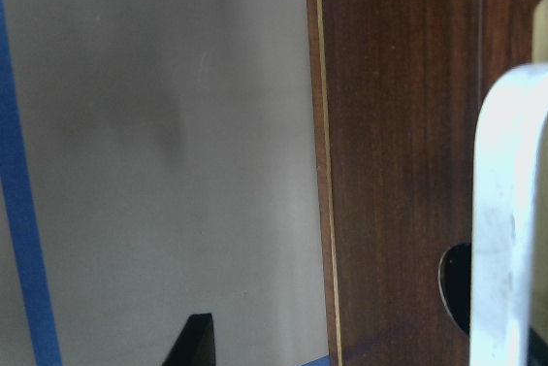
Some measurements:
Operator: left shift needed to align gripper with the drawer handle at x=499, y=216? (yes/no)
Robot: No.
